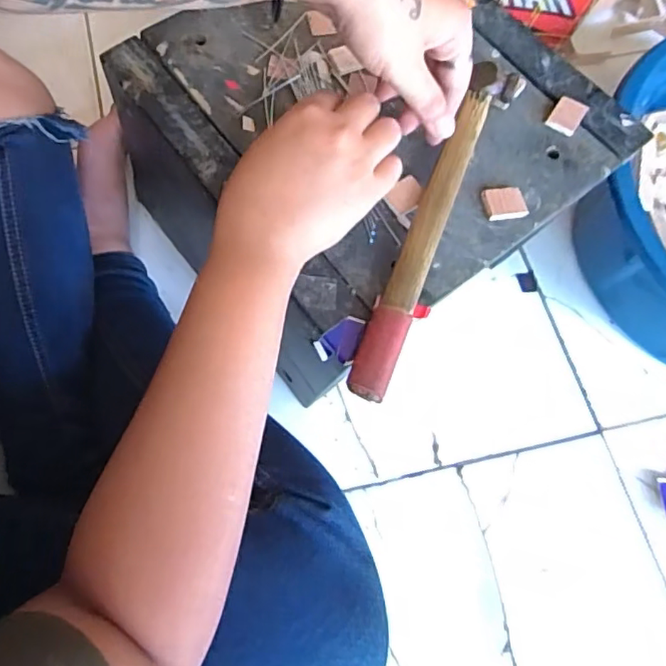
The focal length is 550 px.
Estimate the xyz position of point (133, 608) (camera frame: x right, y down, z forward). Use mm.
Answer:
(-85, 115, 232)

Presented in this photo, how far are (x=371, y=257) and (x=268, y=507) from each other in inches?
6.35

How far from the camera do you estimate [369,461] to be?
53.1 centimetres

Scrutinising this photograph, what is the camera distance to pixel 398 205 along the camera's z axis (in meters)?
0.364

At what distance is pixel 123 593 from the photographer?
0.771 ft

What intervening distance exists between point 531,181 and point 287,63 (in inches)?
7.27

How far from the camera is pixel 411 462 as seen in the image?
1.759 feet

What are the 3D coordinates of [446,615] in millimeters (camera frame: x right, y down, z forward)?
(86, 229, 507)

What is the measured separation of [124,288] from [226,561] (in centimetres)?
27.9

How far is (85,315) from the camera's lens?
0.421 m

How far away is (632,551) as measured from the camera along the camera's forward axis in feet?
1.964

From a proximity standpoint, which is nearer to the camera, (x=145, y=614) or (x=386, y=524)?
(x=145, y=614)

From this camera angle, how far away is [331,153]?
0.926 feet

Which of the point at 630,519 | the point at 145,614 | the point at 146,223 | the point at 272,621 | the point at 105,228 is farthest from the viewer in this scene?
the point at 630,519

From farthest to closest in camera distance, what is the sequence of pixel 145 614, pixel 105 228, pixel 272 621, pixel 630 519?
pixel 630 519 → pixel 105 228 → pixel 272 621 → pixel 145 614

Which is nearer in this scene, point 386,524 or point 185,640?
point 185,640

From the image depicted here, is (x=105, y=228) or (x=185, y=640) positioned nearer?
(x=185, y=640)

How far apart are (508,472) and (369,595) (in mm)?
254

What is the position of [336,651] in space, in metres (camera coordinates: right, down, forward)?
(-0.002, 0.160, 0.303)

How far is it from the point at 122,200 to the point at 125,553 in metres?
0.353

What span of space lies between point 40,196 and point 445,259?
29.0 cm

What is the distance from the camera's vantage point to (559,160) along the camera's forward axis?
0.399 m

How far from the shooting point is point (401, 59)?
29.3 centimetres
